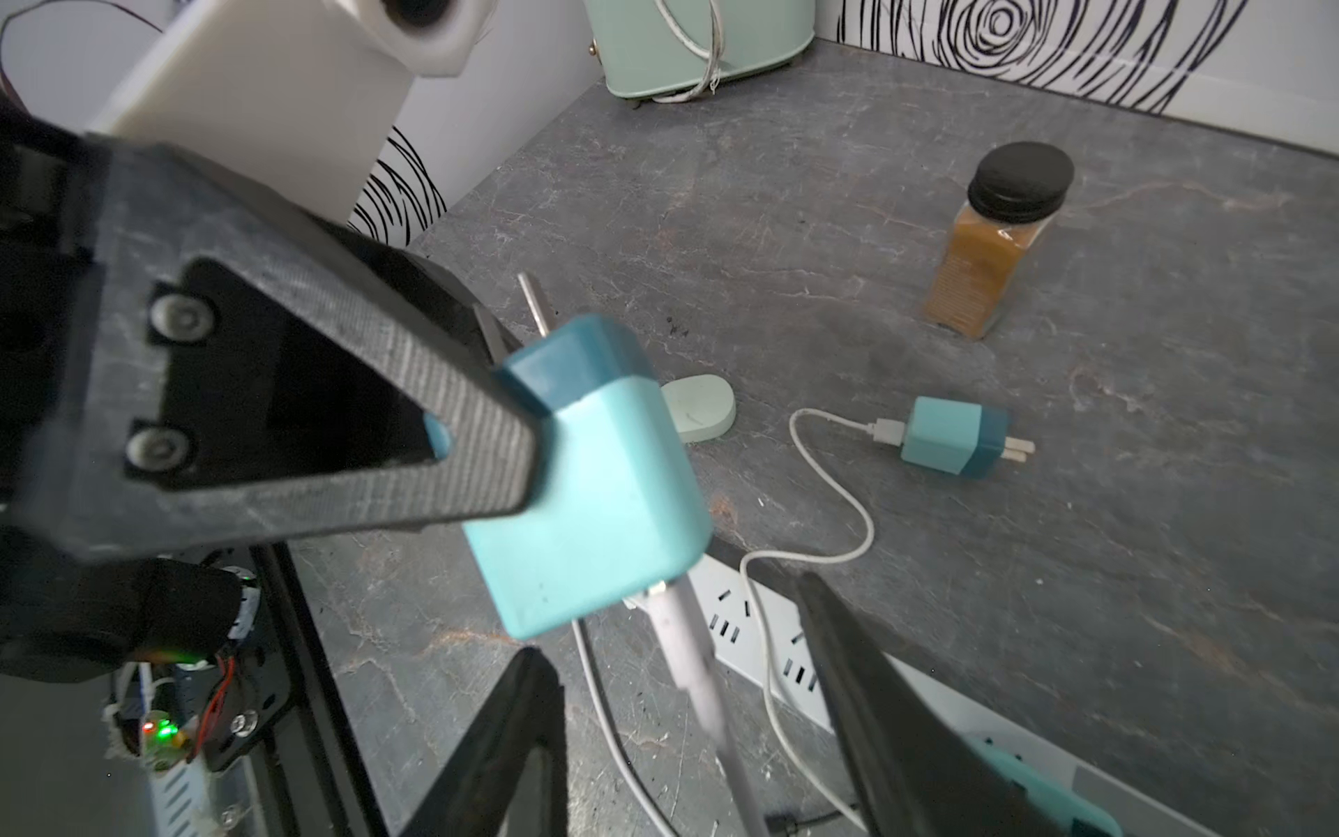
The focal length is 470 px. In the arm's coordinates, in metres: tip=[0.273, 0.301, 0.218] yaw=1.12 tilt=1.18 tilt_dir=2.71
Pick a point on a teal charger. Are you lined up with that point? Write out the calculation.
Teal charger: pixel (587, 500)
Where the gripper would land, going straight down: (686, 788)
Gap right in the image ~ -0.014 m
Gap up in the image ~ 0.021 m
Image right, in the arm's axes = (cos(yaw), sin(yaw)) = (cos(1.12), sin(1.12)) = (0.436, 0.900)
Image up, in the arm's axes = (-sin(yaw), cos(yaw)) = (-0.900, 0.436)
Move = gap right * image right + gap up * image up = -0.014 * (0.436, 0.900) + 0.021 * (-0.900, 0.436) = (-0.025, -0.003) m
Goal = tip + move = (0.273, 0.301) + (-0.025, -0.003) = (0.248, 0.298) m
Distance to move = sqrt((-0.025)**2 + (-0.003)**2) = 0.025 m
Lined up (within 0.02 m)? 0.025 >= 0.02, so no
